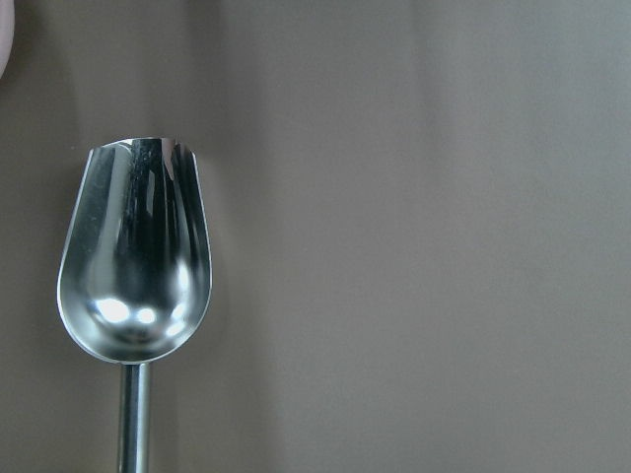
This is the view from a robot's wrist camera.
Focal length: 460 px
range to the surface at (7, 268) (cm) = 33.2
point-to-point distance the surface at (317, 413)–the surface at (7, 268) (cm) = 25.2
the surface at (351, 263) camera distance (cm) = 33.4
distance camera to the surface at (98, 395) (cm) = 34.0
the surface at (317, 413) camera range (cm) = 34.2
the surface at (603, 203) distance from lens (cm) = 33.1
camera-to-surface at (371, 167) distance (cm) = 32.8
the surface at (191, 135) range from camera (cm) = 32.6
